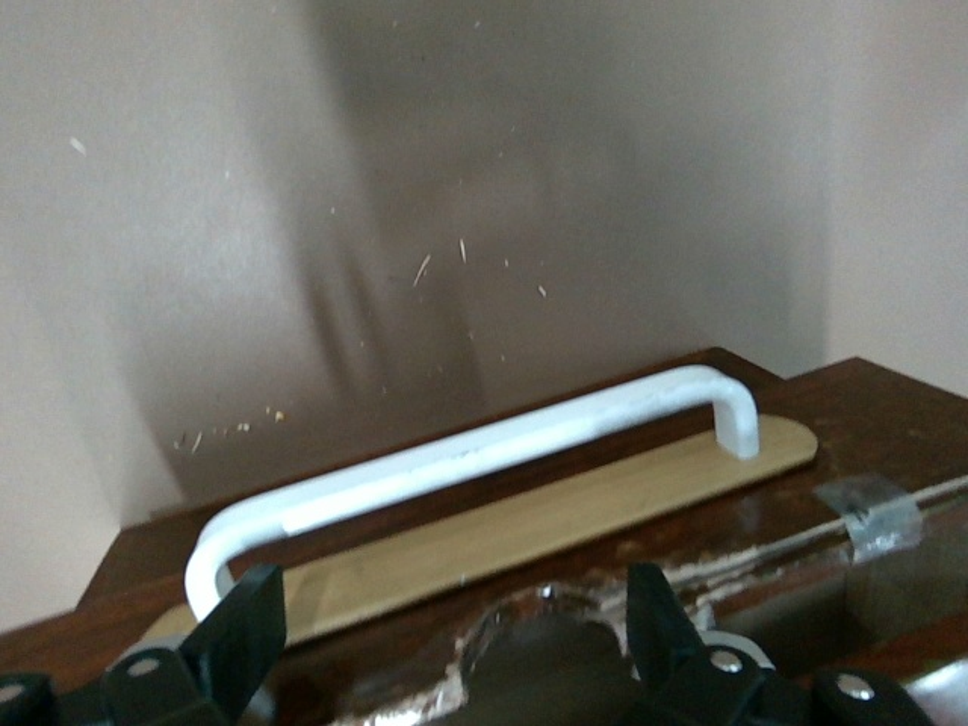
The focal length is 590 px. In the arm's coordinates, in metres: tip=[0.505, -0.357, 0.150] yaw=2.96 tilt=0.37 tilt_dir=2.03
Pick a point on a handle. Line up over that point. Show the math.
Handle: at (484, 454)
Spot straight below the gripper: (444, 562)
Gap right in the picture ≈ 0.015 m
Gap up in the picture ≈ 0.031 m
Picture right, in the arm's axes = (cos(yaw), sin(yaw)) = (cos(2.96), sin(2.96)) = (-0.984, 0.181)
Picture up, in the arm's axes = (-sin(yaw), cos(yaw)) = (-0.181, -0.984)
Move = gap right * picture right + gap up * picture up = 0.015 * (-0.984, 0.181) + 0.031 * (-0.181, -0.984) = (-0.020, -0.028) m
Goal = tip + move = (0.505, -0.357) + (-0.020, -0.028) = (0.485, -0.385) m
Distance to move = sqrt((-0.020)^2 + (-0.028)^2) = 0.034 m
Lined up before the move (within 0.02 m)? 0.034 >= 0.02, so no
